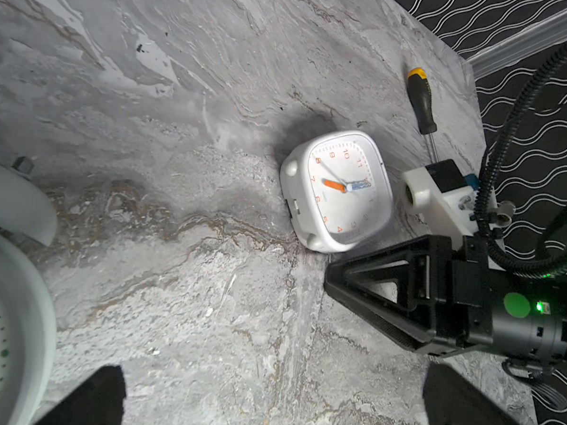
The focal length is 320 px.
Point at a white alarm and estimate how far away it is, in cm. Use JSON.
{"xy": [336, 190], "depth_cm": 26.7}
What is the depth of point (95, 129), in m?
0.191
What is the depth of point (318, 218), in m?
0.254
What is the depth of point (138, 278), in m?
0.191
